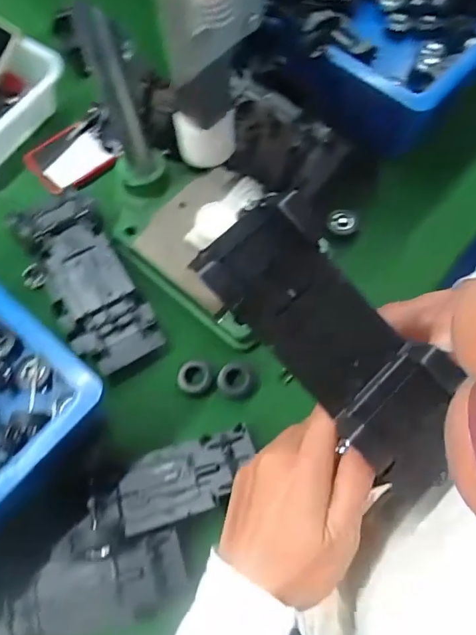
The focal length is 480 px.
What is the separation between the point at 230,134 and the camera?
35.9cm

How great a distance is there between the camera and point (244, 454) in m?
0.442

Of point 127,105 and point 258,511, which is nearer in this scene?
point 258,511

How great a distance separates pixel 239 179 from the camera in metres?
0.552

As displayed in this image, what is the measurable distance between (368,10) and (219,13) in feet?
1.738

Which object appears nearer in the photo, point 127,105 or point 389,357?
point 389,357

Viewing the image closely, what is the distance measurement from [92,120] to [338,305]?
463 mm

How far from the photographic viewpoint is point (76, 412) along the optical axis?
0.400 m

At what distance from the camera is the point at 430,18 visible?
68.6 cm

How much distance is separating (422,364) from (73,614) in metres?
0.361

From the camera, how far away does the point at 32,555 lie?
1.585 ft

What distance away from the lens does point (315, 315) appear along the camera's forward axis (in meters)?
0.280

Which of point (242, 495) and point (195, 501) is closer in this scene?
point (242, 495)

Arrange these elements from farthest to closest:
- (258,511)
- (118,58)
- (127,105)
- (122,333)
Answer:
1. (122,333)
2. (127,105)
3. (118,58)
4. (258,511)

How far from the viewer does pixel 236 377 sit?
497 millimetres

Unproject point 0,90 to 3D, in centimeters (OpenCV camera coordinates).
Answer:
(-31.6, -30.2, 63.9)

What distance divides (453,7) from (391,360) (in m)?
0.647

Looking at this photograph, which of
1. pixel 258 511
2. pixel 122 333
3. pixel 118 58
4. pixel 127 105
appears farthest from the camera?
pixel 122 333

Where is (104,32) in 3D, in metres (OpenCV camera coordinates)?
(-0.105, -0.226, 0.380)

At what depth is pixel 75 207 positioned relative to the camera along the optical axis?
0.525 m

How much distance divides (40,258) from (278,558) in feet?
1.313

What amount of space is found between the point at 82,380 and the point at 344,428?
8.98 inches

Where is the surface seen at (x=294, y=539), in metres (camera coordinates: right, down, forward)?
(0.031, 0.122, 0.265)
